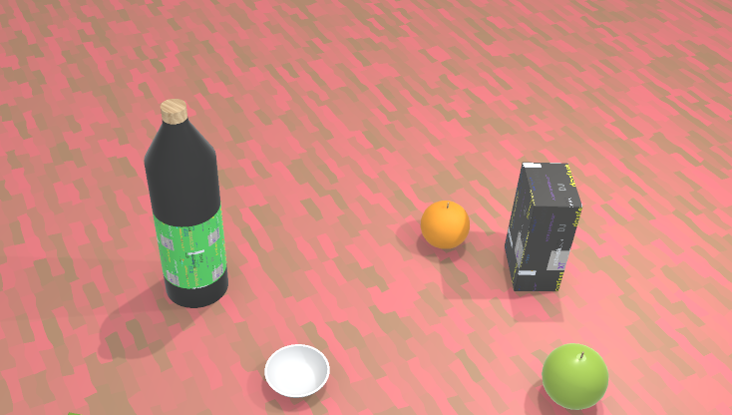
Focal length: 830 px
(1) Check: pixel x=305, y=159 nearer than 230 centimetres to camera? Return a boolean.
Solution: True
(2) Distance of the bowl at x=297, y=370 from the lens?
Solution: Around 108.4 centimetres.
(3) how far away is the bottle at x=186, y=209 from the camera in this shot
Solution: Around 103.9 centimetres.
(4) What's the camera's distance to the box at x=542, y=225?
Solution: Around 112.1 centimetres.
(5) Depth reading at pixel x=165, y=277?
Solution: Around 114.9 centimetres.
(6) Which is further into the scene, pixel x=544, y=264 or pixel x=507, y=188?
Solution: Pixel x=507, y=188.
